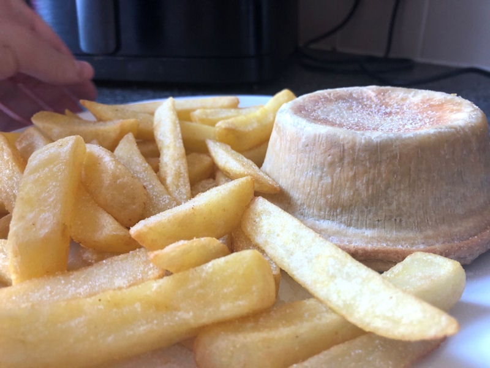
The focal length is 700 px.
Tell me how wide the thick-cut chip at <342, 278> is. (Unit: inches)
Around 0.6 inches, I'd say.
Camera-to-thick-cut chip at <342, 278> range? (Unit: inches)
The depth is 8.4 inches.
